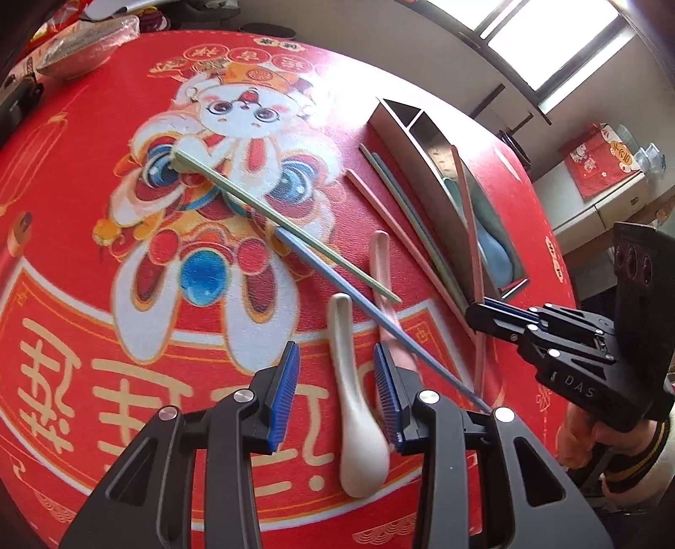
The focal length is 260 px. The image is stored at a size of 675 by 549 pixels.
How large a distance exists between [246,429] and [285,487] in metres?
0.11

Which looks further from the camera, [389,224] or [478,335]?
[389,224]

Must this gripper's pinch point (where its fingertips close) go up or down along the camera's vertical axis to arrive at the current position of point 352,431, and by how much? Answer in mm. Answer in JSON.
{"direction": "down", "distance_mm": 60}

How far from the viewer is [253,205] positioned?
0.18 metres

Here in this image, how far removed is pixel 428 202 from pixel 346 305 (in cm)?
15.9

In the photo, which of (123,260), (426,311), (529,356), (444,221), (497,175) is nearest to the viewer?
(529,356)

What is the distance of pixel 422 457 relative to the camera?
16.6 centimetres

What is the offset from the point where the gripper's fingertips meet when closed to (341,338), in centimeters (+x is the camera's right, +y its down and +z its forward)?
(0.4, 0.3, 3.9)

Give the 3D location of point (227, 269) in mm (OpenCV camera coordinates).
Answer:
(-72, -8, 164)

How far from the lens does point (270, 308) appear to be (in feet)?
0.55

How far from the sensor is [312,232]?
200 millimetres

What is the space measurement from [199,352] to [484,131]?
760mm

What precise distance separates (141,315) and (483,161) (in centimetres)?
57.4

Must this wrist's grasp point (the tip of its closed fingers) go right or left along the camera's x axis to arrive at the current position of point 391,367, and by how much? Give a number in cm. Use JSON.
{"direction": "right", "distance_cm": 2.3}

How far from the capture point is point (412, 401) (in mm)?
80

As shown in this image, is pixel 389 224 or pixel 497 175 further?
pixel 497 175

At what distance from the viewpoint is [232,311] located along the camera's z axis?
156 millimetres

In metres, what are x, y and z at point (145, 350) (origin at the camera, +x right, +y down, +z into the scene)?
(-0.116, 0.042, 0.124)

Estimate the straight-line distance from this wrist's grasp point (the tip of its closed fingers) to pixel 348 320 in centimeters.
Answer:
4.4

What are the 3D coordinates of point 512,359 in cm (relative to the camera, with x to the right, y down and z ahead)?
(21.2, 9.4, 24.8)

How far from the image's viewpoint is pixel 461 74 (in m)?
0.91

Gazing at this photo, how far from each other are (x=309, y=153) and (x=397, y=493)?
0.31 meters

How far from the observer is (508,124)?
3.790ft

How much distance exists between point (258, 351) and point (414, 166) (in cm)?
23.9

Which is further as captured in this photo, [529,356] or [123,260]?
[123,260]

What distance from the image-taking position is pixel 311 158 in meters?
0.23

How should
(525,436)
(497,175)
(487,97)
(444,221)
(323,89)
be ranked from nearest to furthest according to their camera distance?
(525,436), (444,221), (323,89), (497,175), (487,97)
